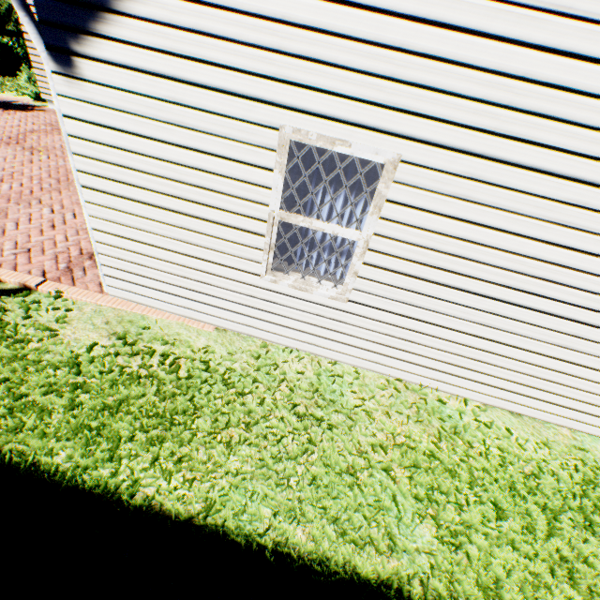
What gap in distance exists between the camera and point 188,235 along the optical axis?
10.9ft

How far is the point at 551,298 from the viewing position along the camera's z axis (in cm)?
290

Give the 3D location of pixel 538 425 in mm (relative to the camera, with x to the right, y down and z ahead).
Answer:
(3034, 1591, 3814)

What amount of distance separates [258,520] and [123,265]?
322cm

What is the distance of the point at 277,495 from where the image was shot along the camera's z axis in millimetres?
2547

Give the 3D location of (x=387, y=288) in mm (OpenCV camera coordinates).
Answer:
(936, -125, 3203)

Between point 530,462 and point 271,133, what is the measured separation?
4.38m

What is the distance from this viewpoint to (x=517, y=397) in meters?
3.74

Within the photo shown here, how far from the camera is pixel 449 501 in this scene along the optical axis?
110 inches

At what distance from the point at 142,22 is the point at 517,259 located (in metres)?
3.67

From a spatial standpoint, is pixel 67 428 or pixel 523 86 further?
pixel 67 428

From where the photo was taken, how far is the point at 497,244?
2709mm

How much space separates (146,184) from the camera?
3.07 m

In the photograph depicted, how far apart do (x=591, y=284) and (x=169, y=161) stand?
4.10 metres

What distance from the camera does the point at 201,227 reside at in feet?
10.6

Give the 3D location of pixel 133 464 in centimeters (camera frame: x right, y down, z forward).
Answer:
(-138, 136, 248)

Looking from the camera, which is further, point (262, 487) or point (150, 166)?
point (150, 166)

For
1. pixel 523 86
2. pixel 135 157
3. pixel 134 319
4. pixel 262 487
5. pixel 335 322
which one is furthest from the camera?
pixel 134 319

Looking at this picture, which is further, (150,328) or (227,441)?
(150,328)

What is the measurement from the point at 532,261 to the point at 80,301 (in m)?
5.32

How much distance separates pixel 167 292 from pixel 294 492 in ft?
9.10

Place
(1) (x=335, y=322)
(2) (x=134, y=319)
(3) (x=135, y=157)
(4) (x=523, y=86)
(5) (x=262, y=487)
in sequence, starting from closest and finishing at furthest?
(4) (x=523, y=86) < (5) (x=262, y=487) < (3) (x=135, y=157) < (1) (x=335, y=322) < (2) (x=134, y=319)

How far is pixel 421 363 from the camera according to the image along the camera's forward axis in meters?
3.72
